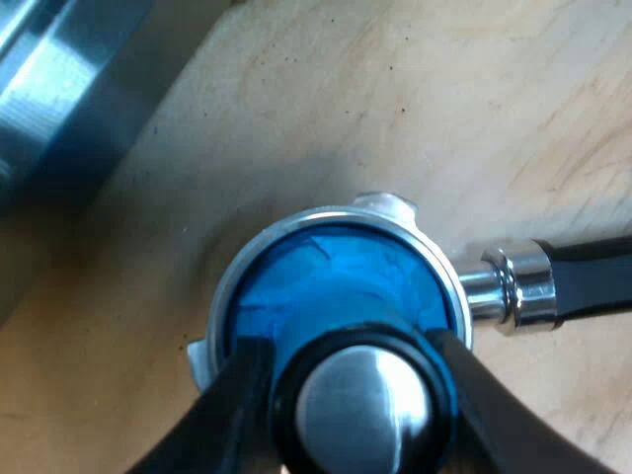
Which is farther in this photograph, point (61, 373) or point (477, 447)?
point (61, 373)

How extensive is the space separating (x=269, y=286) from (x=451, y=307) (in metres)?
0.039

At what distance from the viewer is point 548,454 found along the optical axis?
7.6 centimetres

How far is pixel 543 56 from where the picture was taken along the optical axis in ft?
0.586

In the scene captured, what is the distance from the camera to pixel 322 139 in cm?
16.7

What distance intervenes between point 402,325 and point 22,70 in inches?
3.04

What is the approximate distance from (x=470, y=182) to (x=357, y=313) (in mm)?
99

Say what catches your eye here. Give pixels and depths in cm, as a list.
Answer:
- metal holder (296, 219): 12.5 cm
- blue tamper (336, 286): 11.1 cm
- counter (395, 99): 17.0 cm

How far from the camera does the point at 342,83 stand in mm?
168

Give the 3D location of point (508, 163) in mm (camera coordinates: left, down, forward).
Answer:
(-54, -26, 177)

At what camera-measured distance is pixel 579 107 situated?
18.1 centimetres

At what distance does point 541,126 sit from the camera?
0.179 meters

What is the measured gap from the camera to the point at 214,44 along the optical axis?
16.1 cm

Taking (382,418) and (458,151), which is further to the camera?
(458,151)

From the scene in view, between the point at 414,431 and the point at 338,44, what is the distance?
0.122 m

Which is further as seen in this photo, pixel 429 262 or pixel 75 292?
pixel 75 292

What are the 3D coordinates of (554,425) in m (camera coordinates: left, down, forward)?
(-0.069, 0.052, 0.180)

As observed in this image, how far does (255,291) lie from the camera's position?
0.120m
